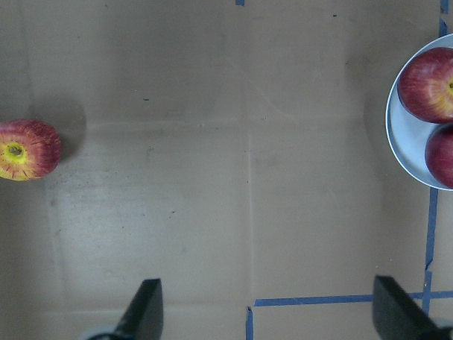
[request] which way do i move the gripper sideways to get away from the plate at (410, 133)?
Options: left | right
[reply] left
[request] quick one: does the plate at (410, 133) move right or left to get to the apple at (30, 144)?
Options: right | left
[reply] left
